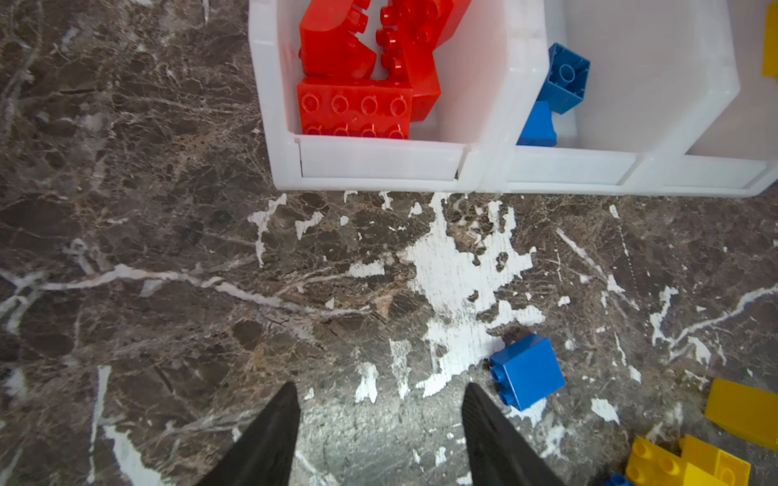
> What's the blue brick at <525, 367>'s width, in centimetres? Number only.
4.2
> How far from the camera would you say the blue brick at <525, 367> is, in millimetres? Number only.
181
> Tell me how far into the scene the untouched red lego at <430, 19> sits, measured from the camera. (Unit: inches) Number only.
5.8
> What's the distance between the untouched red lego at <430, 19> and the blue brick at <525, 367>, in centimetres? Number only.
20.4
